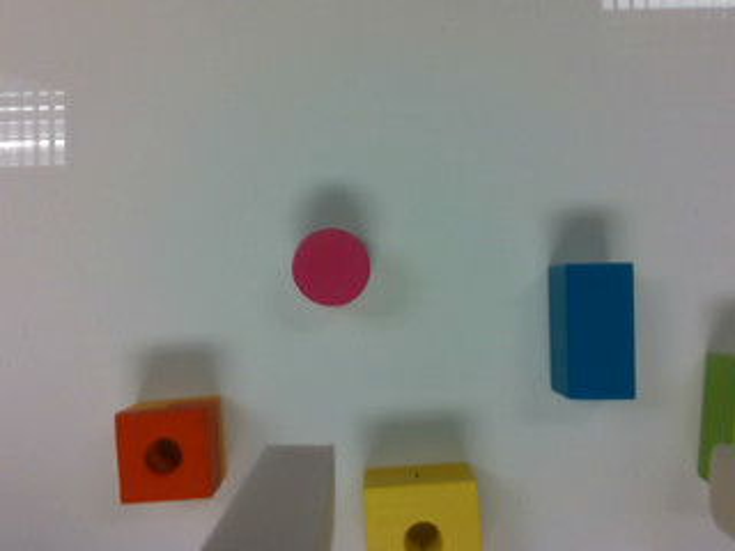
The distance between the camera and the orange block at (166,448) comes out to 32 cm.
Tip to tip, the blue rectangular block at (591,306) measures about 6 cm.
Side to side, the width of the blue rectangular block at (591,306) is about 4 cm.
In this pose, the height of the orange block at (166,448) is 3 cm.
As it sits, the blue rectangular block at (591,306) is 3 cm tall.
